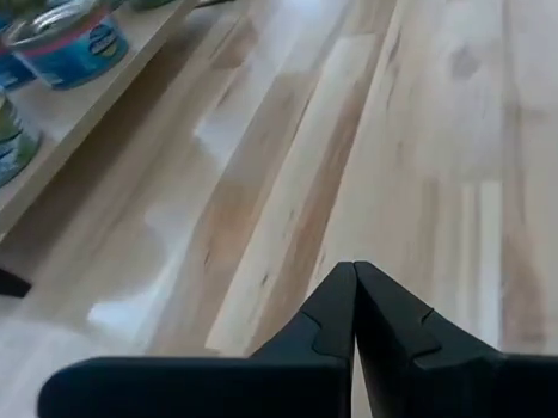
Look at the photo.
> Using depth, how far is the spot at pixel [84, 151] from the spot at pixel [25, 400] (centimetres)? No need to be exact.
21 centimetres
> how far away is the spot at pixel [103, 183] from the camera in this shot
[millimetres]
319 millimetres
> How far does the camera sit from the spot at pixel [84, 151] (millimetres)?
362 millimetres
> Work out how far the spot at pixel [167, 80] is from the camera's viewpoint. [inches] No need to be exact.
16 inches
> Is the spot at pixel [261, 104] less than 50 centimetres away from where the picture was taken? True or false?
true
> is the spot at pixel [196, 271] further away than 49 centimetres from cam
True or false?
false
